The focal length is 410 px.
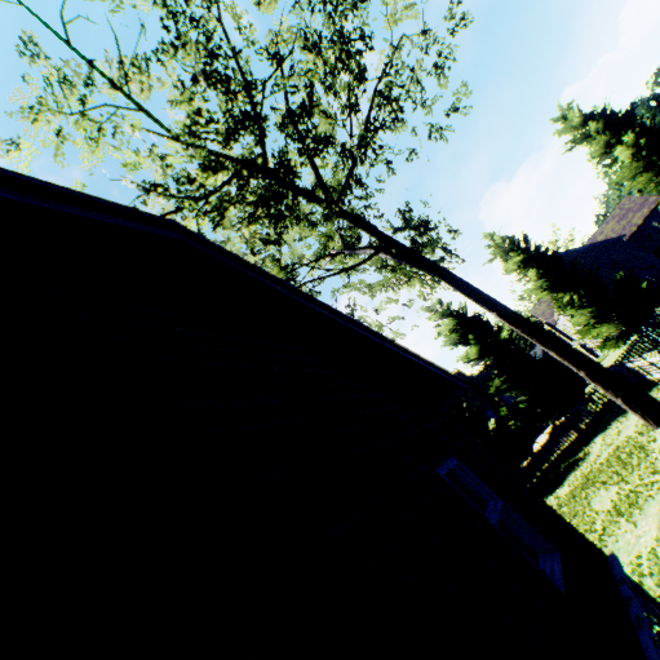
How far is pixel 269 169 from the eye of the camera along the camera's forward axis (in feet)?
50.1

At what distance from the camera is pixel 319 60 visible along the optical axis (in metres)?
13.9

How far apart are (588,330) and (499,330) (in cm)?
550

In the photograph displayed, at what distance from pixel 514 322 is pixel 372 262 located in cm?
789

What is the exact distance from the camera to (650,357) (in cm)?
1346

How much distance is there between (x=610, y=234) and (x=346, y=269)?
184 feet

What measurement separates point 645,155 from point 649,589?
27.8 m

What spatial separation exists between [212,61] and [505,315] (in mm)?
13606

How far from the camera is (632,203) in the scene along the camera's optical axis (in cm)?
5553

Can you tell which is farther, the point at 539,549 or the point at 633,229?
the point at 633,229

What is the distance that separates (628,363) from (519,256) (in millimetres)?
12049

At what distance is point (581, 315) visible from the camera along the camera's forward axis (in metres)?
26.0

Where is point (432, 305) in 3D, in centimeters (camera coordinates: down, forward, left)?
(-175, 2850, -725)

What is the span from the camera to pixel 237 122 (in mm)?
14201

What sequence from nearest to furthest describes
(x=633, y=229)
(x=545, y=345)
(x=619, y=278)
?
1. (x=545, y=345)
2. (x=619, y=278)
3. (x=633, y=229)

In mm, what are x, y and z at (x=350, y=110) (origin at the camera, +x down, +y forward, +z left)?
(-7847, 14545, -802)

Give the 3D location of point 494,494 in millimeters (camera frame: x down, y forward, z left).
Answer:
(2076, 5198, -2107)

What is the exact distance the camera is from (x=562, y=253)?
1847 inches

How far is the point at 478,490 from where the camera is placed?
5264 mm

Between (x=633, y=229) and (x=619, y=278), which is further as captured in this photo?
(x=633, y=229)

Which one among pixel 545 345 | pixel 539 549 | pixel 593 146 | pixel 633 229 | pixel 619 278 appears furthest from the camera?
pixel 633 229

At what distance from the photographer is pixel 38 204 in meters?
2.55

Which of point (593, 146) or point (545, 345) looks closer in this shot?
point (545, 345)
